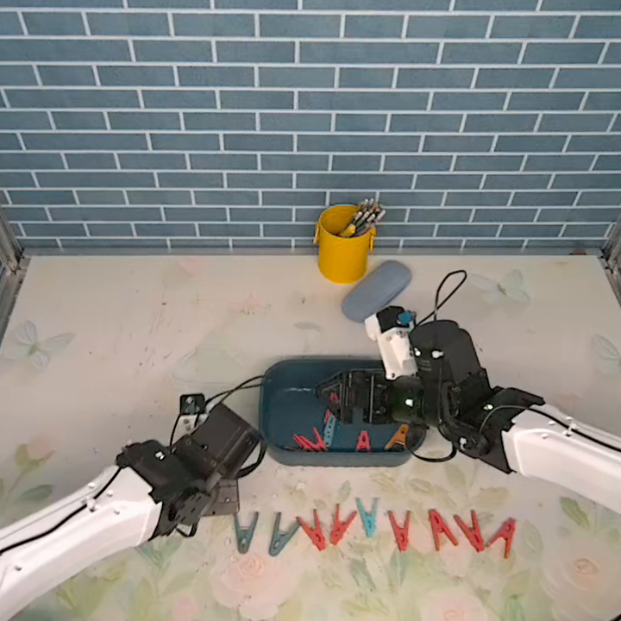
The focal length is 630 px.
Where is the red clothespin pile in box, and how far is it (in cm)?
(365, 440), 96.1 cm
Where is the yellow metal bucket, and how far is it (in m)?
(344, 259), 1.170 m
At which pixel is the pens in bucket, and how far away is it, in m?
(369, 213), 1.057 m
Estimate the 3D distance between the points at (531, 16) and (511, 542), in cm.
74.8
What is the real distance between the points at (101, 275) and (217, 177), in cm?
29.2
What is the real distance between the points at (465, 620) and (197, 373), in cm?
53.6
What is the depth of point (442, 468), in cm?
95.4
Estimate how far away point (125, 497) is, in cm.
55.4
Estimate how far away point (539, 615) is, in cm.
82.6
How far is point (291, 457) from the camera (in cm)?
94.8
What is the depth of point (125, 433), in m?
0.99
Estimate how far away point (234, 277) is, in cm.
119.8
